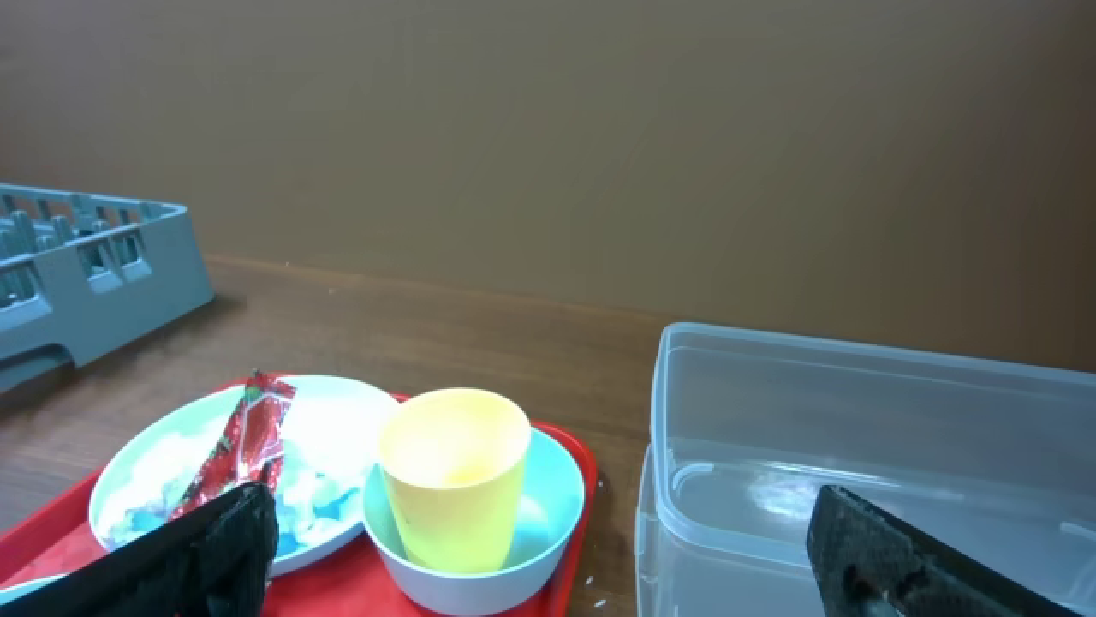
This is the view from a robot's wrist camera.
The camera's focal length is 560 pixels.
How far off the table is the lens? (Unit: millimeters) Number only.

270

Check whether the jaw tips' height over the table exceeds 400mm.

nope

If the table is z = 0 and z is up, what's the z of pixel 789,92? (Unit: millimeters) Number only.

241

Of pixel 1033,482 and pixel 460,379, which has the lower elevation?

pixel 460,379

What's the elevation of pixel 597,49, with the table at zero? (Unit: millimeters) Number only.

268

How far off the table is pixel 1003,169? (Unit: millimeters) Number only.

189

